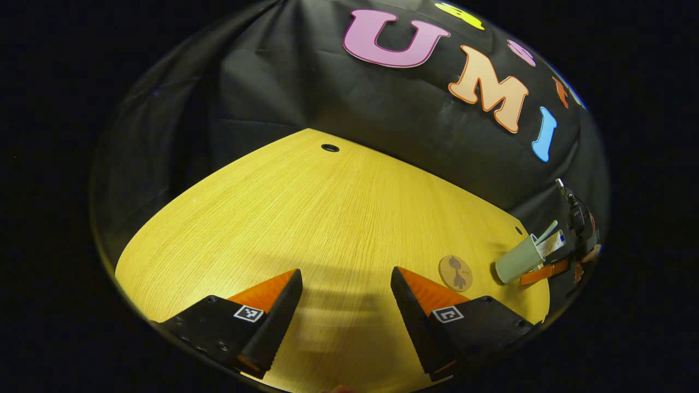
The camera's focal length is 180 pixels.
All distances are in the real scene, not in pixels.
Operator: Distance of the spot at x=259, y=202 relative to the spot at x=410, y=231?
Robot: 25.4 centimeters.
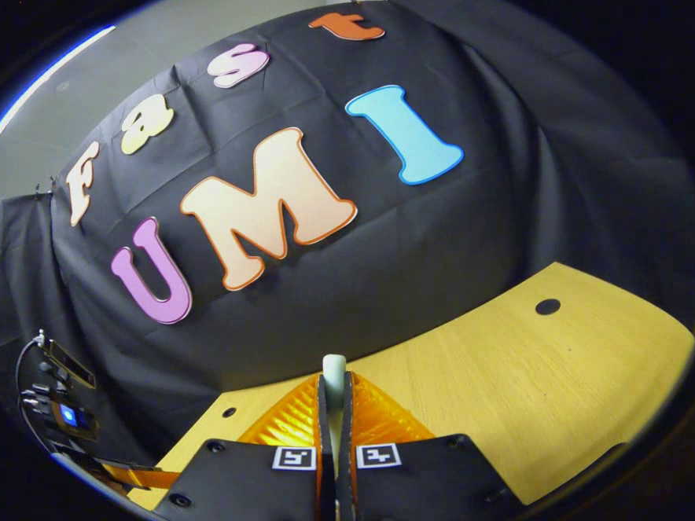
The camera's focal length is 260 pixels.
Operator: Distance of the spot at x=205, y=236 relative to the spot at x=145, y=373?
Robot: 56.3 centimeters.
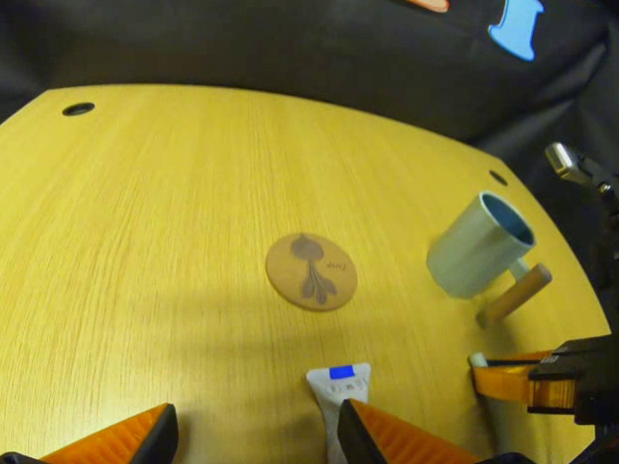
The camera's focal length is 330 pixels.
Operator: Distance of the spot at x=438, y=383 relative to the spot at x=476, y=329?
Robot: 9.1 centimeters.
